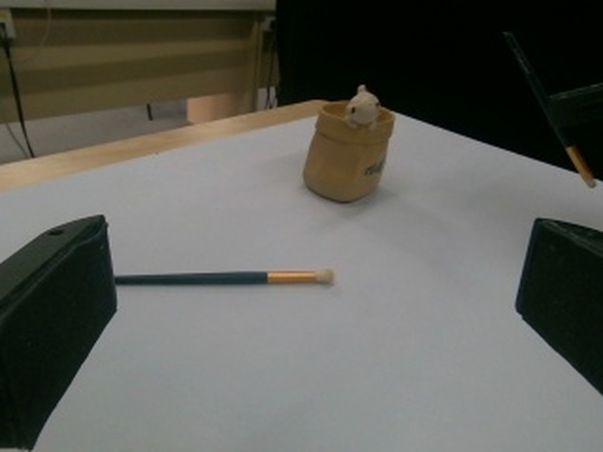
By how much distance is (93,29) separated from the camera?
53.80 inches

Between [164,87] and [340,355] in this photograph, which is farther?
[164,87]

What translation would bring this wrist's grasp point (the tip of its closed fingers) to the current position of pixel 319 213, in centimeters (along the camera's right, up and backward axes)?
(1.4, 1.9, -26.3)

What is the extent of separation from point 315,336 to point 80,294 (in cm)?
19.2

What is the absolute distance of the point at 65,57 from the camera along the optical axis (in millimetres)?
1343

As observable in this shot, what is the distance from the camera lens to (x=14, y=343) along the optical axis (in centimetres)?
5.8

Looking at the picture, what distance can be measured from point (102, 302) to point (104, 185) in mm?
323

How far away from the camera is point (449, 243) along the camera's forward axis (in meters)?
0.36

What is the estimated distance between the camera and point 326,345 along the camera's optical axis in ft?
0.81

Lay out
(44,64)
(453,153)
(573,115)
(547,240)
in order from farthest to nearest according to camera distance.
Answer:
(44,64) > (453,153) > (573,115) > (547,240)

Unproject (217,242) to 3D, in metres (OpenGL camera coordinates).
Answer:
(-0.067, -0.013, -0.321)

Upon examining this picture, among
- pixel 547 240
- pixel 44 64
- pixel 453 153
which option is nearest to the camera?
pixel 547 240

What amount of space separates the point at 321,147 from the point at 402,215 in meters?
0.10

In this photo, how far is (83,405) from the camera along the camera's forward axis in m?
0.19

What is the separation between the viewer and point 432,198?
432 mm

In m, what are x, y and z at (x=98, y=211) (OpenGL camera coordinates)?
(-0.171, 0.012, -0.333)

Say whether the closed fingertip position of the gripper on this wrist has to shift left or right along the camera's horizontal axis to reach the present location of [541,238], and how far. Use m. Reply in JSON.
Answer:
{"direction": "right", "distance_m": 0.050}

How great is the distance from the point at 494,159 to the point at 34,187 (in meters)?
0.52

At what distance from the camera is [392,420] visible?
212mm

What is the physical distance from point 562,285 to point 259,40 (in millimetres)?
1988

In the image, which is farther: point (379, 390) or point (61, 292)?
point (379, 390)

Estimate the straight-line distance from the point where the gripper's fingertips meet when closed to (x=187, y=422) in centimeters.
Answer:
13.2

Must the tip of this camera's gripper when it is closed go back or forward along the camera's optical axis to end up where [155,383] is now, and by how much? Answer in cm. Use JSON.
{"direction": "forward", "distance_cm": 9.5}

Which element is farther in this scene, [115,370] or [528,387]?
[528,387]

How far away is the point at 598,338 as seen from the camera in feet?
0.26

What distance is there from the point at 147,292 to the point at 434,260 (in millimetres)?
221

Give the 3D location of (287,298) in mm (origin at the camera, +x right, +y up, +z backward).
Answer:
(-10, -49, -278)
